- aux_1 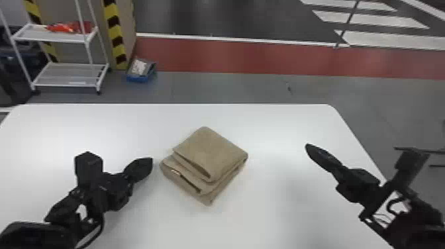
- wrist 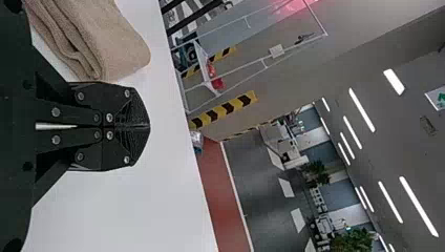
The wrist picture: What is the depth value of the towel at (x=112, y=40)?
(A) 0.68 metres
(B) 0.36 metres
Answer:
B
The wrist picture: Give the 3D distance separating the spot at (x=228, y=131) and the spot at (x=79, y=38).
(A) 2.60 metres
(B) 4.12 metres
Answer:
A
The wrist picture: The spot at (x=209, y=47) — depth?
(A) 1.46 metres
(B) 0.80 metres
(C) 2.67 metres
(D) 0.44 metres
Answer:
C
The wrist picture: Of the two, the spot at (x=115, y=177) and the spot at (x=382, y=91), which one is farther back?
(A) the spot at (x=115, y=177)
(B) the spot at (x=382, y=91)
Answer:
B
